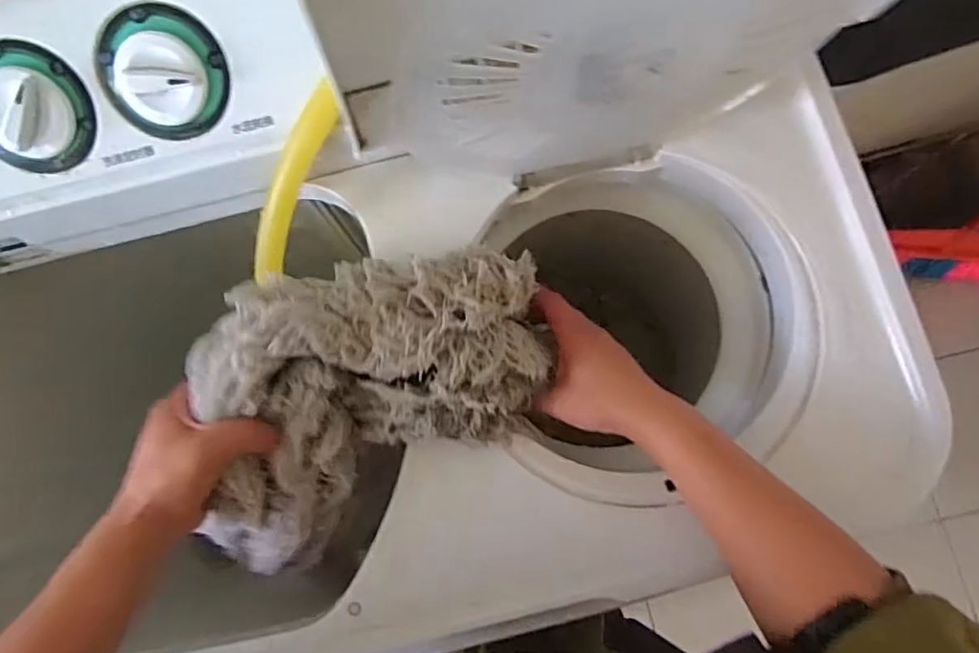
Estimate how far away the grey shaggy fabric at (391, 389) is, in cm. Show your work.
Edges: (183, 373), (553, 373)
True size ≈ 25.1 cm
Size in the image = 553 - 183 = 370 px
Focal length ≈ 600 px
Distance = focal length × true size / size in the image = 600 × 25.1 / 370 = 40.7 cm
